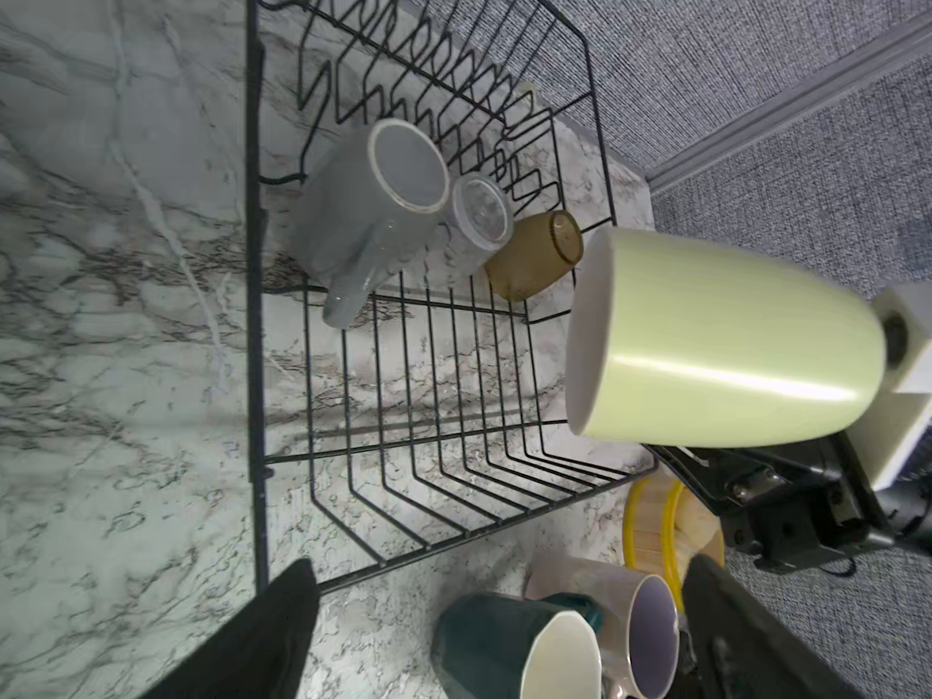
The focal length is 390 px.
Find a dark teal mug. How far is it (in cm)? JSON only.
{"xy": [514, 648], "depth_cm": 24.9}
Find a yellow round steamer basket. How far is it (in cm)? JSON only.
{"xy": [655, 494], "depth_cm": 51.4}
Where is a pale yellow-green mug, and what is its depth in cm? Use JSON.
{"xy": [722, 350], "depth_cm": 11.9}
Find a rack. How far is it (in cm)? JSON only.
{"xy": [404, 430], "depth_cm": 33.0}
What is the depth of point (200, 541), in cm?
23.0
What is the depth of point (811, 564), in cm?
19.1
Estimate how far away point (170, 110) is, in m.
0.258
